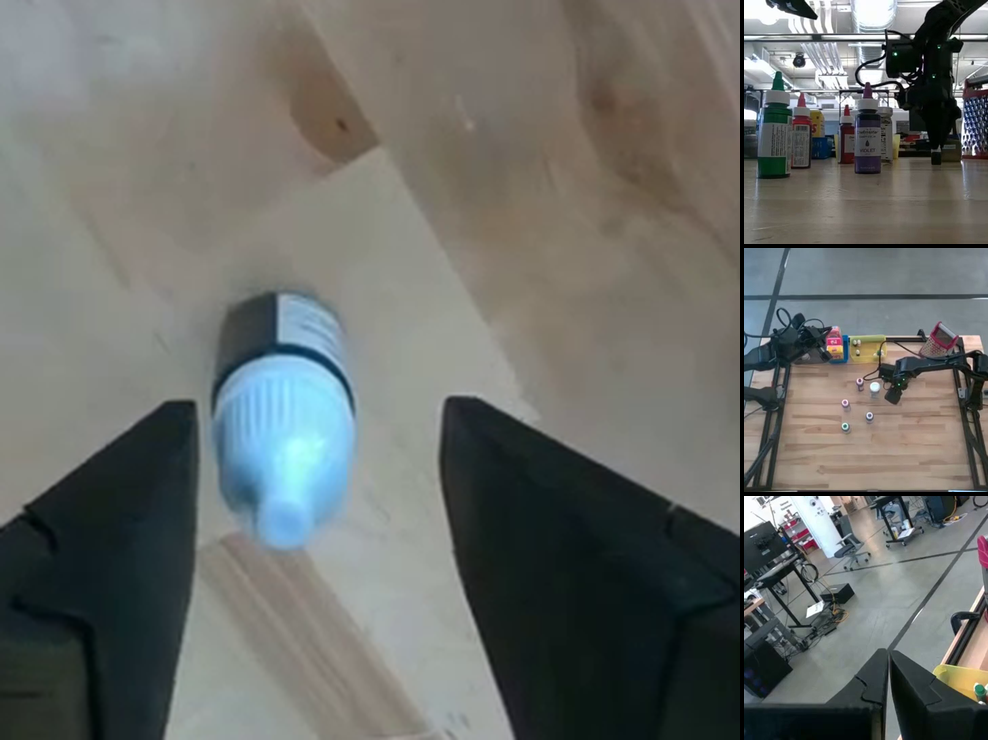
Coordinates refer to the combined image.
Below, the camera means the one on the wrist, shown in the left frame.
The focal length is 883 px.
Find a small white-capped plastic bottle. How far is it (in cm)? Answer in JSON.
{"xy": [283, 415], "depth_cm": 9.9}
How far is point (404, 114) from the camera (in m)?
0.124
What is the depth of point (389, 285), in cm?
13.2
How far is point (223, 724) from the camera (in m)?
0.160
